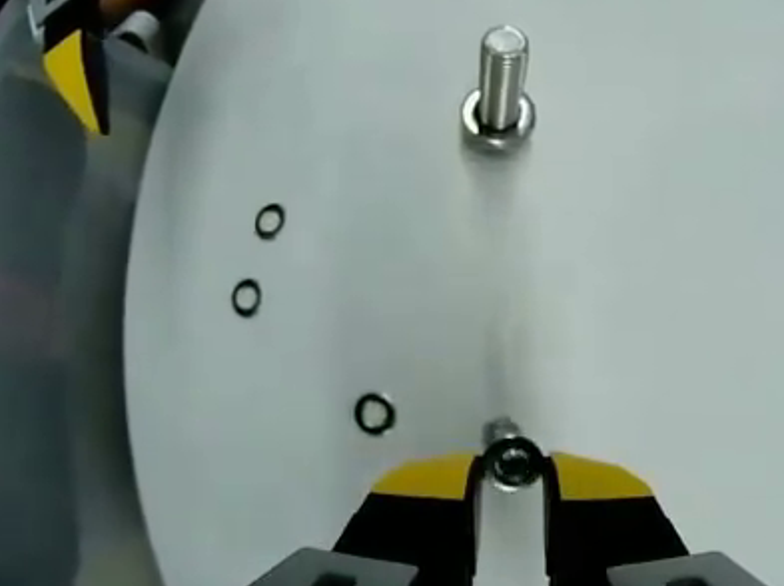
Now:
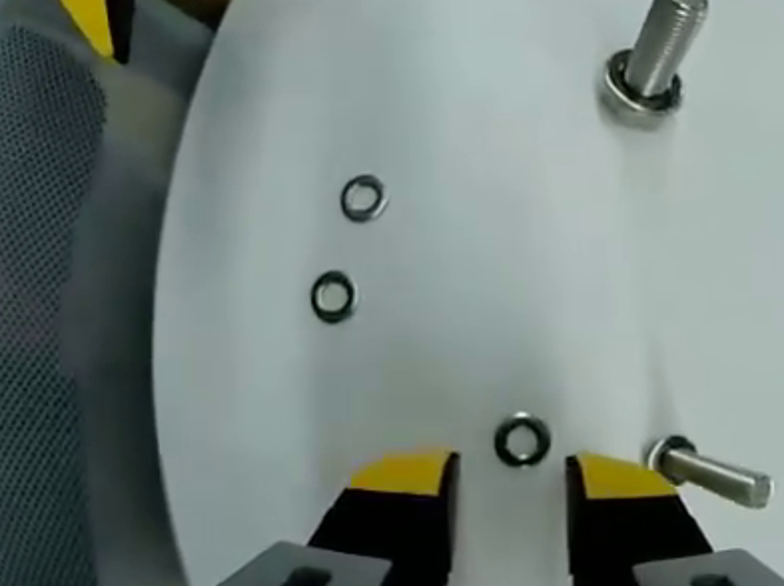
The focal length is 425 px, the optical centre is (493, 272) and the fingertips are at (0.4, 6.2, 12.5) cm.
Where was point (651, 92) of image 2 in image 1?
[501, 125]
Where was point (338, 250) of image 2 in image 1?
[252, 262]
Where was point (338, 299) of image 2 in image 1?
[250, 299]
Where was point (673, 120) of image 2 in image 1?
[531, 145]
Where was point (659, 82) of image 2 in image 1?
[505, 116]
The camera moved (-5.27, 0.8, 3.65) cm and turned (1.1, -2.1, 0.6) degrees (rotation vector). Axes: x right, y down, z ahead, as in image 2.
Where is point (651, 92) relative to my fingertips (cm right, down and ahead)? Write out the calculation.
In image 1: (501, 125)
Lens distortion: too large to triangulate
Depth ≈ 14.9 cm
Right of the camera ≈ 6.3 cm
Down from the camera ≈ -7.1 cm
From the fingertips = (right, down, depth) - fingertips = (6.3, -7.1, 14.9) - (0.4, 6.2, 12.5) = (5.9, -13.3, 2.4) cm
If I closed now, would that point be between the fingertips? no
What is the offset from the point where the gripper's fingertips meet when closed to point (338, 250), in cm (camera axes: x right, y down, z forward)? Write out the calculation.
In image 1: (252, 262)
Lens distortion: too large to triangulate
Depth ≈ 15.2 cm
Right of the camera ≈ -5.8 cm
Down from the camera ≈ -0.8 cm
From the fingertips = (right, down, depth) - fingertips = (-5.8, -0.8, 15.2) - (0.4, 6.2, 12.5) = (-6.2, -7.0, 2.7) cm
If I closed now, would that point be between the fingertips? no
